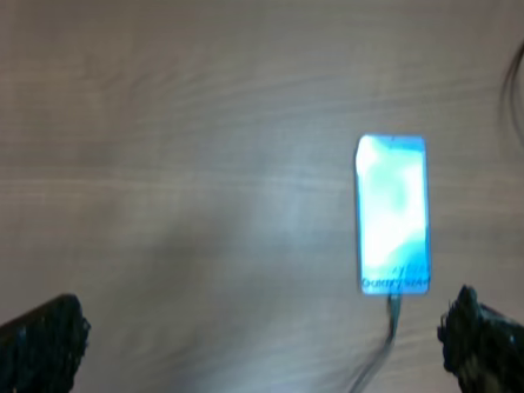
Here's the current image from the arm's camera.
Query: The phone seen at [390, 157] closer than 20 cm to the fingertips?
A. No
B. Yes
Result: A.
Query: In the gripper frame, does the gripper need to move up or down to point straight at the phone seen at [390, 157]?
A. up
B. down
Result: B.
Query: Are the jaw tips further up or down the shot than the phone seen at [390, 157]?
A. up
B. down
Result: B.
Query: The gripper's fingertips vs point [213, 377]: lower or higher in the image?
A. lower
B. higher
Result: B.
